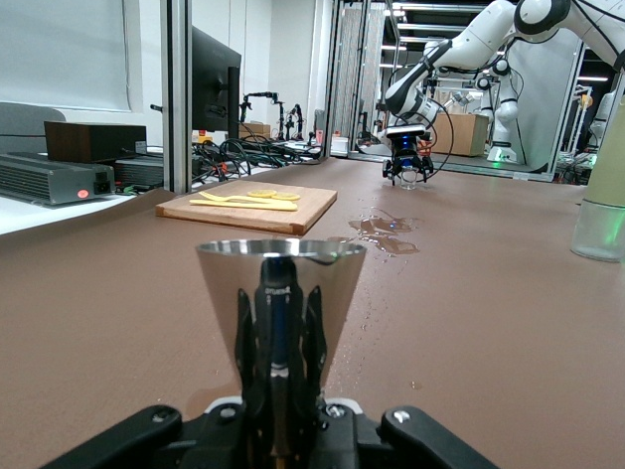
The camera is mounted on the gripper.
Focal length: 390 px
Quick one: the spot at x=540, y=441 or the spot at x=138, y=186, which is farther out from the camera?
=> the spot at x=138, y=186
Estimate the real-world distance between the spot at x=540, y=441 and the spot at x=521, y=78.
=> 299.7 cm
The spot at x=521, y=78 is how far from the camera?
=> 262.9 cm
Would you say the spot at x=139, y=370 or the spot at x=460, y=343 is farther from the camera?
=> the spot at x=460, y=343
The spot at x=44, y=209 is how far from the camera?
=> 61.3 cm
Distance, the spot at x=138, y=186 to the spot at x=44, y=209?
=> 20.0 cm
